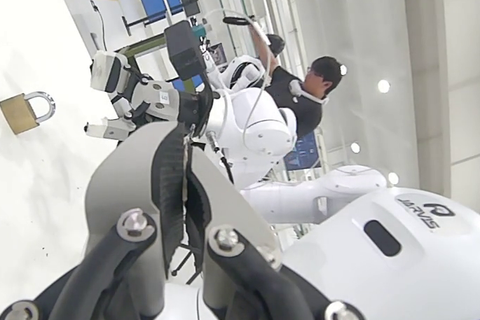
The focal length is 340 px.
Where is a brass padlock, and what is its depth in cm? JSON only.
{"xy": [16, 108], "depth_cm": 40.8}
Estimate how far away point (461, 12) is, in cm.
302.3
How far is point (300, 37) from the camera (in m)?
5.481
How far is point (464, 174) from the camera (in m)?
3.735
